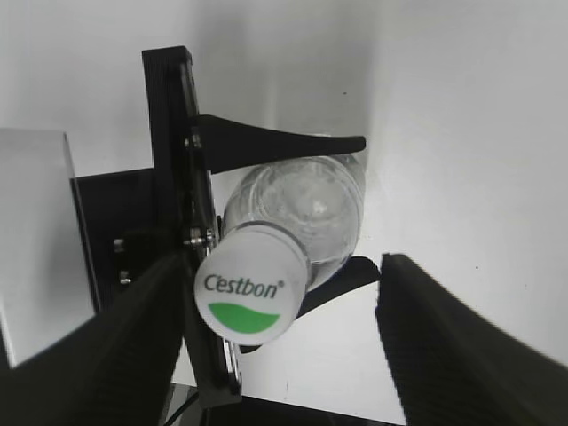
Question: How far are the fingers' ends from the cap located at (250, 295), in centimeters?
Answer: About 0.9 centimetres

